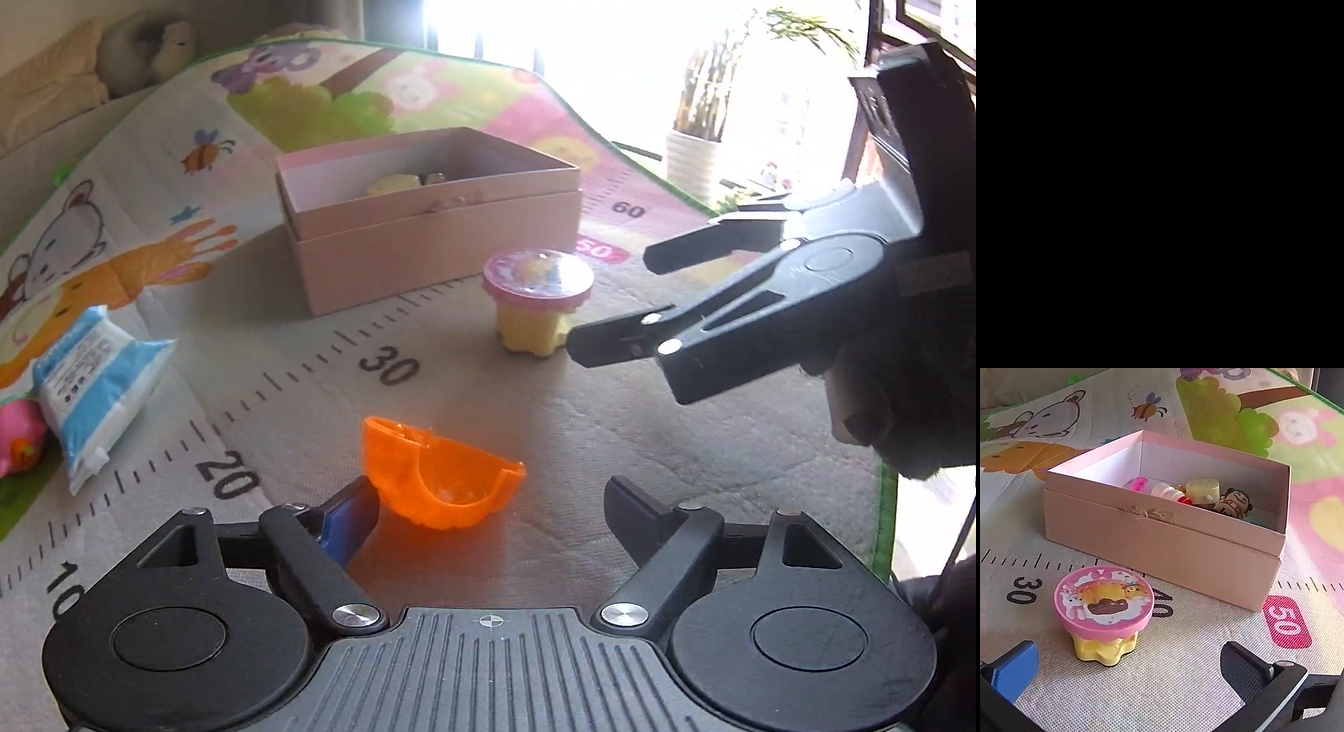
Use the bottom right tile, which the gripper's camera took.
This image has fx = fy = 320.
Of the pink lid at pixel column 1105, row 618 and the open pink box at pixel column 1159, row 540, the more remote from the camera is the open pink box.
The real width of the pink lid at pixel column 1105, row 618 is roughly 5.3 cm.
